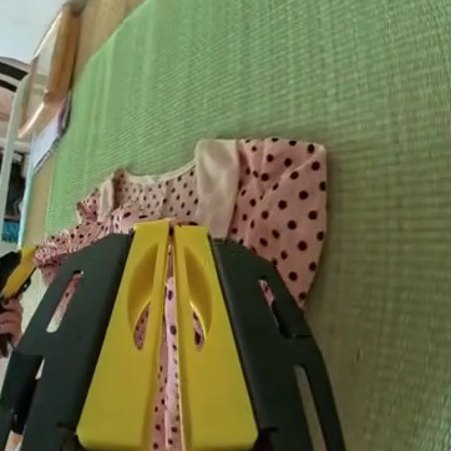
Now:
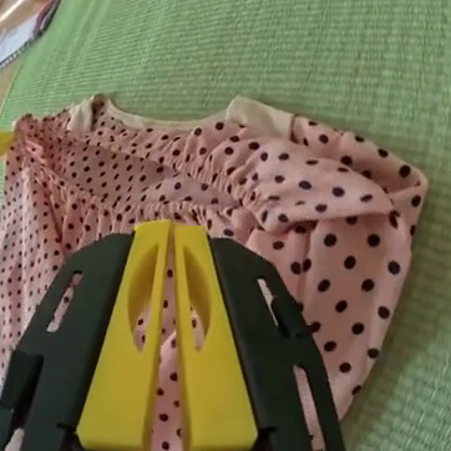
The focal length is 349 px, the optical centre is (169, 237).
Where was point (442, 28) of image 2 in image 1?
[320, 30]
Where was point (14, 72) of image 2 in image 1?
[52, 168]
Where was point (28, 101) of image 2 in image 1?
[68, 190]
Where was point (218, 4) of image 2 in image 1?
[180, 73]
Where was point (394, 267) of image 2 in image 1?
[315, 214]
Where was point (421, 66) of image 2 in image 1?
[311, 67]
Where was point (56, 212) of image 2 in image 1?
hidden
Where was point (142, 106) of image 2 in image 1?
[149, 167]
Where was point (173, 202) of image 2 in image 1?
hidden
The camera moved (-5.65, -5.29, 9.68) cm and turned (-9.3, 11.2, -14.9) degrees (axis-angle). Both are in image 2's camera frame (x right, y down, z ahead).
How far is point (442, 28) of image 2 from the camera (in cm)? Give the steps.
In image 1: (320, 30)
Lens distortion: too large to triangulate
Estimated depth: about 17.8 cm
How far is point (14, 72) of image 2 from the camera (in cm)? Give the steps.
In image 1: (52, 168)
Lens distortion: too large to triangulate
Estimated depth: about 78.2 cm
